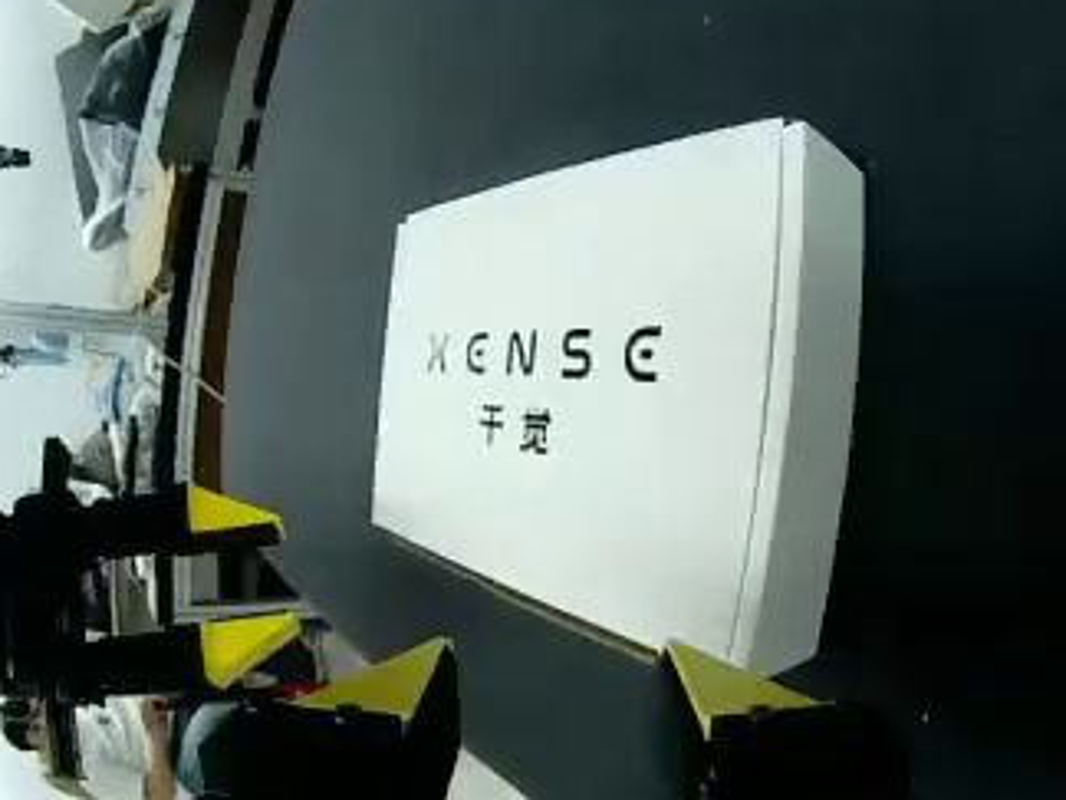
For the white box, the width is 143mm.
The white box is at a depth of 199mm.
